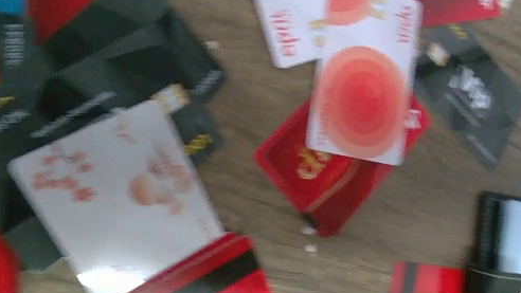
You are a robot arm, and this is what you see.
Q: If this image had been mistakenly mirrored left-to-right, on which side of the black card seen at x=9, y=32 would the dark Vip card seen at x=463, y=85 appear, left or right?
A: left
Q: Setting something down next to the dark Vip card seen at x=463, y=85 but not between the white card seen at x=114, y=190 and the dark Vip card seen at x=463, y=85, which side of the dark Vip card seen at x=463, y=85 should it go, left or right?
A: right
Q: If the gripper traveled in a straight line from the camera to each object, which trip would be longer, the dark Vip card seen at x=463, y=85 or the black card seen at x=9, y=32?
A: the dark Vip card
Q: In a horizontally flipped copy of this photo, which side of the white card seen at x=114, y=190 would the black card seen at x=9, y=32 be on: left or right?
A: right
